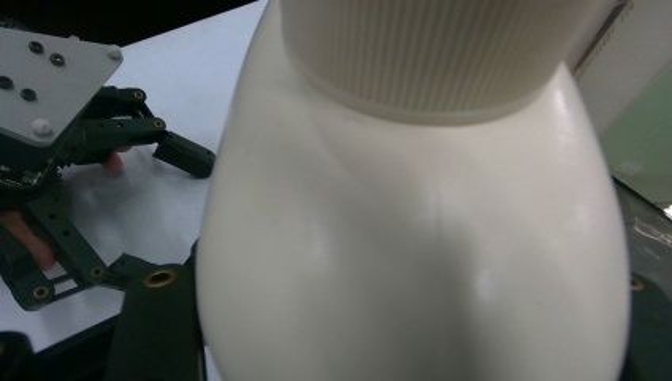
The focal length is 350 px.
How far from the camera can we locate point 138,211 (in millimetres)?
241

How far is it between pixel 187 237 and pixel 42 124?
118mm

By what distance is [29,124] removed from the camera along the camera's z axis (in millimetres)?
127

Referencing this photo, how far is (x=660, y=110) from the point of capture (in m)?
0.140

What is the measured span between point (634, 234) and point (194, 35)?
0.390m

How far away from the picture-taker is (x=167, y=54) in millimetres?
336

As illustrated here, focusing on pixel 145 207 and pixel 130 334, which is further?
pixel 145 207

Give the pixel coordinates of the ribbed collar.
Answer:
[444, 48]

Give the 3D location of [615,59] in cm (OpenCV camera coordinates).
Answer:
(12.2, -5.7, 14.9)

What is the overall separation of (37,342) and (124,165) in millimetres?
126

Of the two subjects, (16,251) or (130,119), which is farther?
(130,119)

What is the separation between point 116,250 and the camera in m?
0.226

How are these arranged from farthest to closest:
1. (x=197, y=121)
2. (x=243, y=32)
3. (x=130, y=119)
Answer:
(x=243, y=32), (x=197, y=121), (x=130, y=119)

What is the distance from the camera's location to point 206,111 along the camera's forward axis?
29.4 cm

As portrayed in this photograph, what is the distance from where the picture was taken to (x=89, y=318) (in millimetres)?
201

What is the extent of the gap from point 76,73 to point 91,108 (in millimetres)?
67

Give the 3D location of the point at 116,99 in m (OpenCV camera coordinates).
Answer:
(-0.135, -0.056, 0.212)

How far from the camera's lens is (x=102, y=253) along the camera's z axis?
224 millimetres
